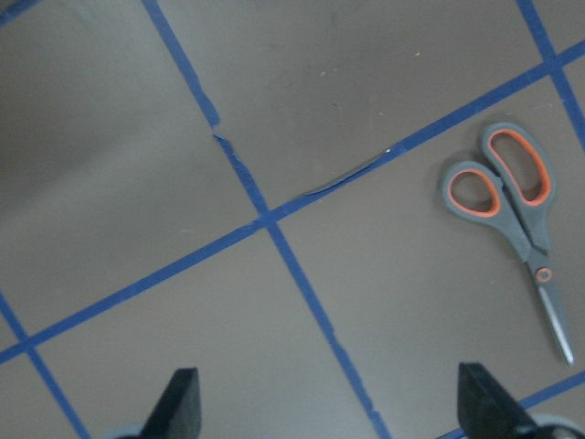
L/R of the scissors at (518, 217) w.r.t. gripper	right
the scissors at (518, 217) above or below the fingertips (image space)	above
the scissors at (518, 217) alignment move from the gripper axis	right 16.0 cm / up 4.3 cm
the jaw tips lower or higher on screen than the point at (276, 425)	higher
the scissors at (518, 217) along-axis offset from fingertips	17.5 cm
